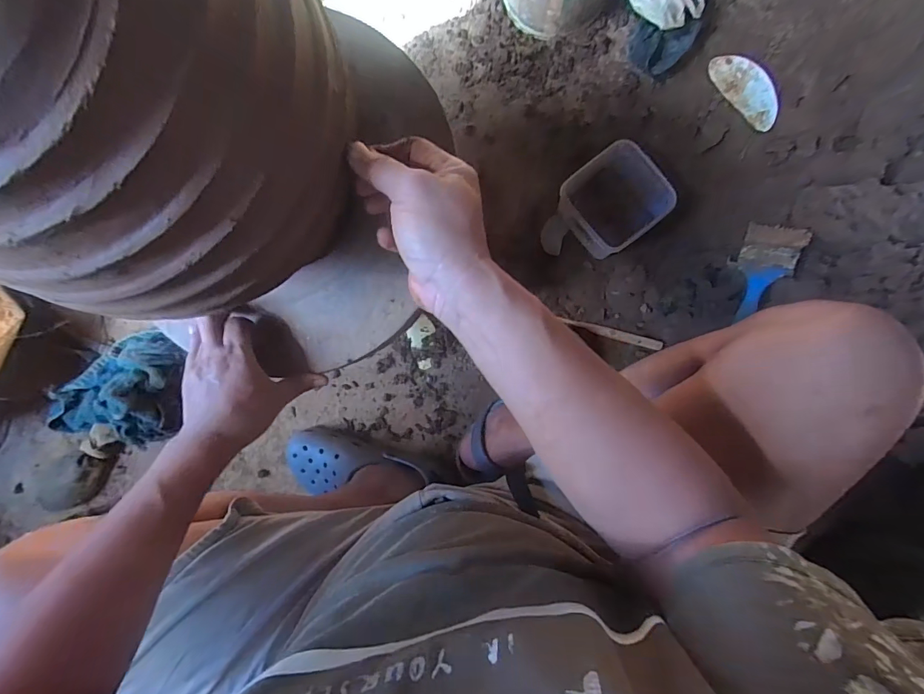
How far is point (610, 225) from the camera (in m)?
0.64
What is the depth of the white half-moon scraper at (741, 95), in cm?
70.1
